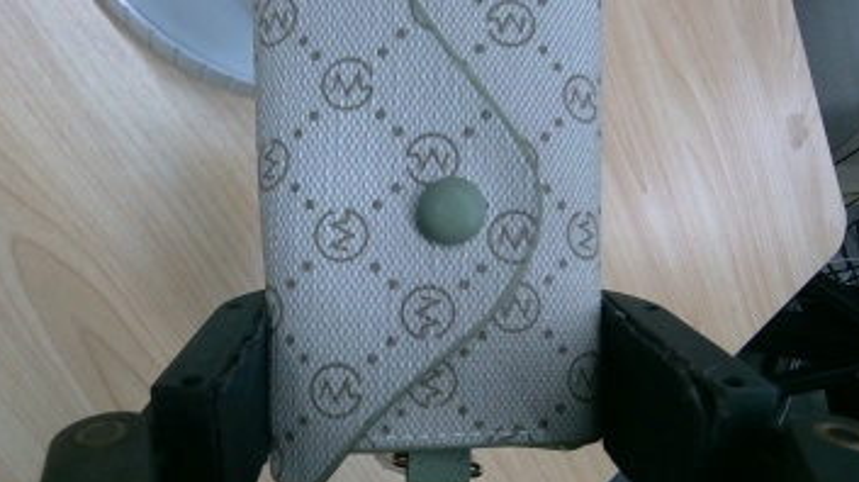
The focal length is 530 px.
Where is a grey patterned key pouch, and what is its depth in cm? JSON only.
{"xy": [429, 105], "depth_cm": 8.2}
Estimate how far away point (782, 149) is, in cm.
36.0
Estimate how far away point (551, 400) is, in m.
0.09
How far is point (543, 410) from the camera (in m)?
0.09
